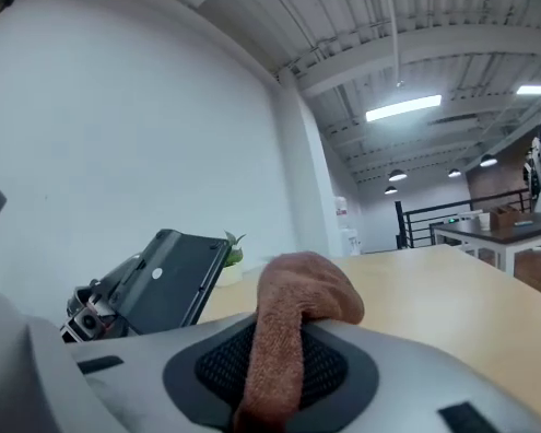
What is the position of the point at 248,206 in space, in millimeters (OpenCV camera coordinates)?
(-143, -68, 1072)

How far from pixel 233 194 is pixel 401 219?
4.48 m

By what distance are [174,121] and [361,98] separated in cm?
303.4

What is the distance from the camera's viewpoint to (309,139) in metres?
1.61

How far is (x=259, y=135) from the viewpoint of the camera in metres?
1.33

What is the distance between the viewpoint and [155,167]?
24.77 inches

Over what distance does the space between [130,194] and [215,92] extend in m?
0.92

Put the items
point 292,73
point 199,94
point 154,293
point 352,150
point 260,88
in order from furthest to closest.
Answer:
point 352,150 > point 292,73 > point 260,88 > point 199,94 > point 154,293

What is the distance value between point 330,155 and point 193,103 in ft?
11.06

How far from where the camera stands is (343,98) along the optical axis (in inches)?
92.52

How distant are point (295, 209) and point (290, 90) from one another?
1.41m

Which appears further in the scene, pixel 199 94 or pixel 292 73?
pixel 292 73

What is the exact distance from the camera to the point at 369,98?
90.43 inches

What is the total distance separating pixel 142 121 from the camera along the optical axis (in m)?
0.59

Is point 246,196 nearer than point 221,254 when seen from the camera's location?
No

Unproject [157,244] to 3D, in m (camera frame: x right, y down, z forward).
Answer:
(-0.134, 0.032, 0.174)

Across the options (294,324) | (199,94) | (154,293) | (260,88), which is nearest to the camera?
(294,324)

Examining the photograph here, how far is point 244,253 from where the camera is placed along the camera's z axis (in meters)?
0.95

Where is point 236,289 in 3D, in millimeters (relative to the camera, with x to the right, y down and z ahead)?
(-130, 272, 580)

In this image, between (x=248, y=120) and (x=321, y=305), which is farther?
(x=248, y=120)

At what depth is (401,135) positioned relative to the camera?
3324 mm

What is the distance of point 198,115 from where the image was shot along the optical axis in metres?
0.85

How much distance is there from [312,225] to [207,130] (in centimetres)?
115.8
